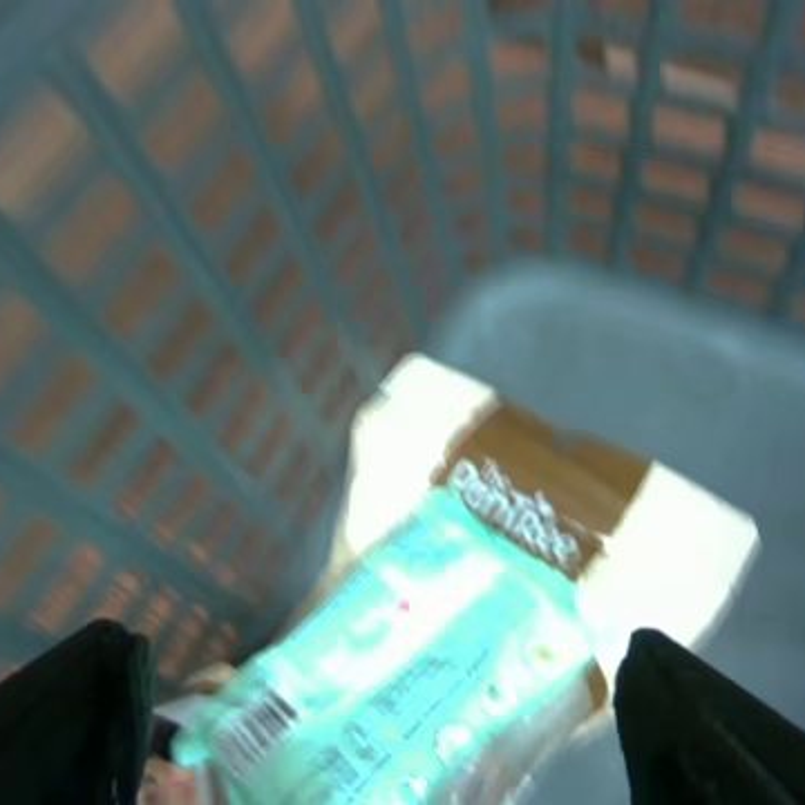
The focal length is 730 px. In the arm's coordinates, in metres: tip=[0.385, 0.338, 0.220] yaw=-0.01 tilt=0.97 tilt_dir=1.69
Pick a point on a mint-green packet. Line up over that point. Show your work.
Mint-green packet: pixel (430, 638)
Going straight down, the gripper lands at: (451, 736)
Error right in the picture ~ -0.006 m
Error up in the picture ~ 0.030 m
Picture right, in the arm's axes = (cos(yaw), sin(yaw)) = (cos(-0.01), sin(-0.01)) = (1.000, -0.010)
Picture up, in the arm's axes = (-sin(yaw), cos(yaw)) = (0.010, 1.000)
Move = error right * picture right + error up * picture up = -0.006 * (1.000, -0.010) + 0.030 * (0.010, 1.000) = (-0.006, 0.030) m
Goal = tip + move = (0.385, 0.338) + (-0.006, 0.030) = (0.379, 0.368) m
Length of the move = sqrt((-0.006)**2 + 0.030**2) = 0.031 m
Lined up before moving (within 0.02 m)? 0.031 >= 0.02, so no
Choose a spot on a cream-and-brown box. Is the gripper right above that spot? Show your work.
Cream-and-brown box: pixel (553, 475)
Going straight down, the gripper lands at: (451, 736)
Error right in the picture ~ 0.040 m
Error up in the picture ~ 0.094 m
Picture right, in the arm's axes = (cos(yaw), sin(yaw)) = (cos(-0.01), sin(-0.01)) = (1.000, -0.010)
Picture up, in the arm's axes = (-sin(yaw), cos(yaw)) = (0.010, 1.000)
Move = error right * picture right + error up * picture up = 0.040 * (1.000, -0.010) + 0.094 * (0.010, 1.000) = (0.041, 0.094) m
Goal = tip + move = (0.385, 0.338) + (0.041, 0.094) = (0.426, 0.432) m
Length of the move = sqrt(0.041**2 + 0.094**2) = 0.103 m
Lined up (within 0.02 m)? 0.103 >= 0.02, so no
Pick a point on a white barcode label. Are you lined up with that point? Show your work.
White barcode label: pixel (251, 727)
Going straight down, the gripper lands at: (451, 736)
Error right in the picture ~ -0.062 m
Error up in the picture ~ 0.003 m
Picture right, in the arm's axes = (cos(yaw), sin(yaw)) = (cos(-0.01), sin(-0.01)) = (1.000, -0.010)
Picture up, in the arm's axes = (-sin(yaw), cos(yaw)) = (0.010, 1.000)
Move = error right * picture right + error up * picture up = -0.062 * (1.000, -0.010) + 0.003 * (0.010, 1.000) = (-0.062, 0.004) m
Goal = tip + move = (0.385, 0.338) + (-0.062, 0.004) = (0.323, 0.342) m
Length of the move = sqrt((-0.062)**2 + 0.004**2) = 0.062 m
Lined up (within 0.02 m)? 0.062 >= 0.02, so no
